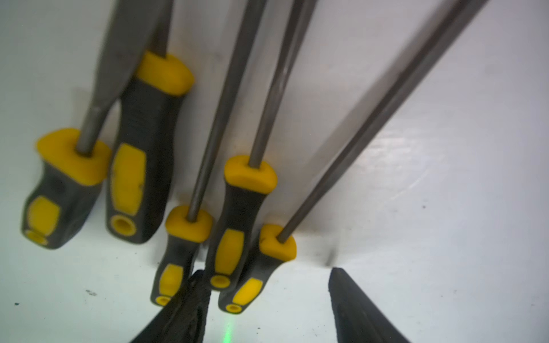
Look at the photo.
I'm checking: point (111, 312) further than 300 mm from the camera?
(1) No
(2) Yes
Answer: (1)
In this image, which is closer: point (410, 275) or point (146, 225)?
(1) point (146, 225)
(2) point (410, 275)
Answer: (1)
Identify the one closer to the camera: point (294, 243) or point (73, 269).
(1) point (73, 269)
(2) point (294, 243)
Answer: (2)
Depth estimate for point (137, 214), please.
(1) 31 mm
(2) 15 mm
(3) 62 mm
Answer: (3)
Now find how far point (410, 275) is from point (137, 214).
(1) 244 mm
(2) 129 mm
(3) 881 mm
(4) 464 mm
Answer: (2)
